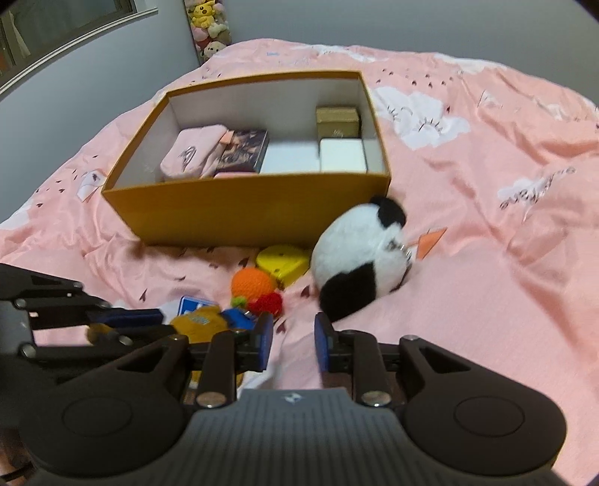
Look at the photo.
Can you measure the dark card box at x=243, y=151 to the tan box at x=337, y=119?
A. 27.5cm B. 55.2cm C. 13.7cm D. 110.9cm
C

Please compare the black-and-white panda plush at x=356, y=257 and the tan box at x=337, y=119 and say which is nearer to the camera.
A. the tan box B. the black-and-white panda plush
B

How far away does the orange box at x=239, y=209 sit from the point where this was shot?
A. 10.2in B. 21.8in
A

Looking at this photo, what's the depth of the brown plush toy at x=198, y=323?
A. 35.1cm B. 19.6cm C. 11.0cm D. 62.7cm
B

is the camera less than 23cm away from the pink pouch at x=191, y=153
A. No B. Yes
A

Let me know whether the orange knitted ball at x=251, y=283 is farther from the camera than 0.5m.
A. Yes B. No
B

